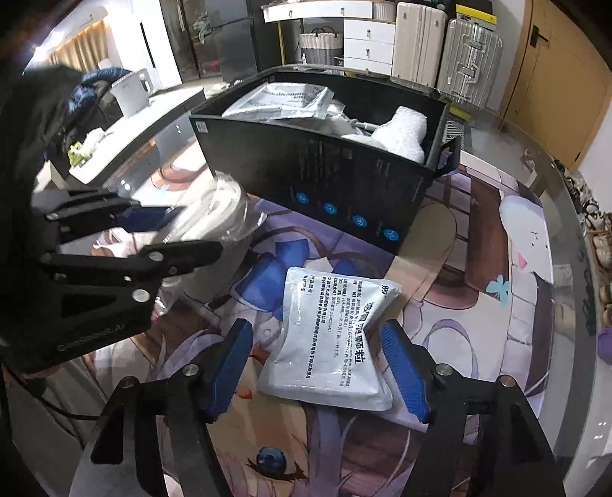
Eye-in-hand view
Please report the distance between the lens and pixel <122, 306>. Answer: Its depth is about 64 mm.
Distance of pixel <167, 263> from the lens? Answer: Roughly 99 mm from the viewpoint.
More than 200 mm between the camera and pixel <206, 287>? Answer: no
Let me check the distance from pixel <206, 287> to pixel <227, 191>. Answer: It comes to 65 mm.
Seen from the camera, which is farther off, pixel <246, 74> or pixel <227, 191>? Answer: Pixel <246, 74> is farther.
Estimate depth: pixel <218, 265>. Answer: Somewhere near 140 mm.
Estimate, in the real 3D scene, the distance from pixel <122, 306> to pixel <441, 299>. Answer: Around 169 mm.
